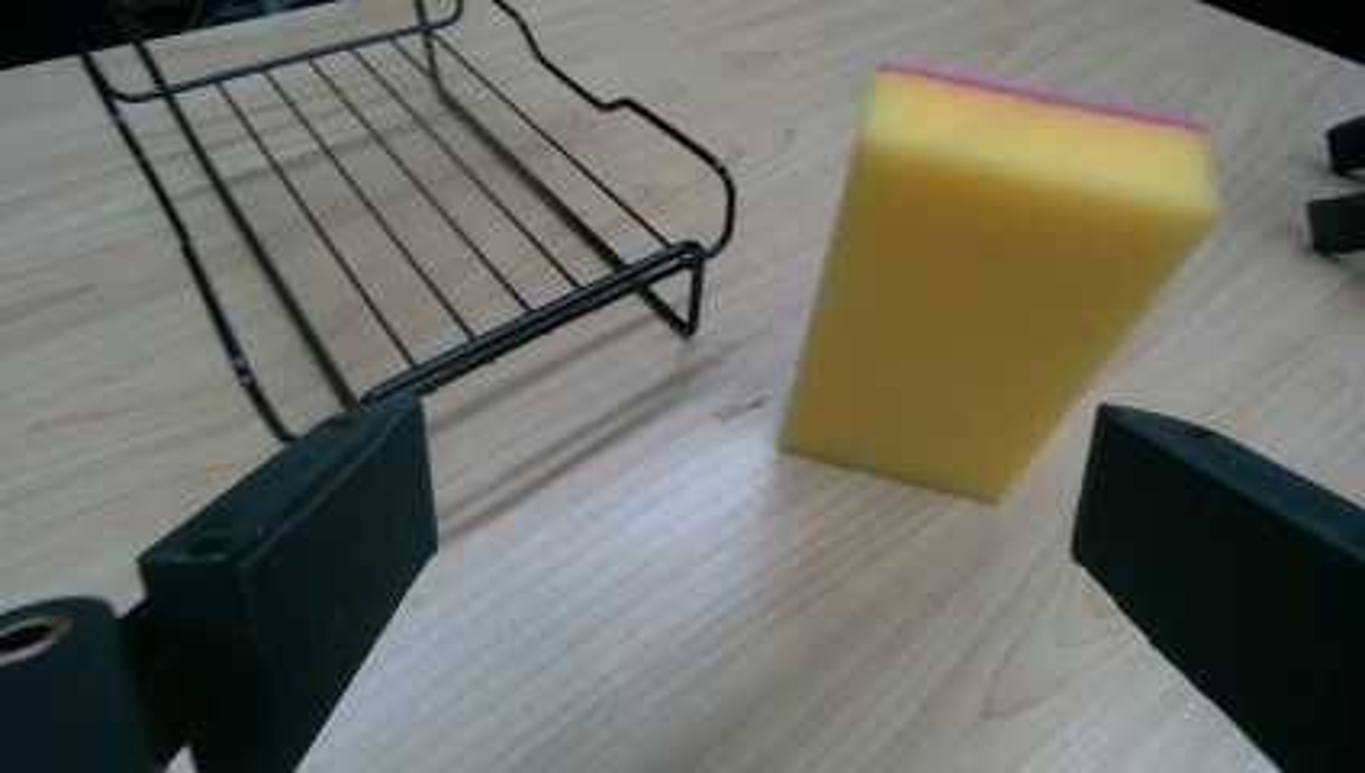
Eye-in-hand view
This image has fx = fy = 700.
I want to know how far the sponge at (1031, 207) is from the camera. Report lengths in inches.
roughly 5.4in
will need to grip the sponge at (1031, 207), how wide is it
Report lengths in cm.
roughly 6.7cm
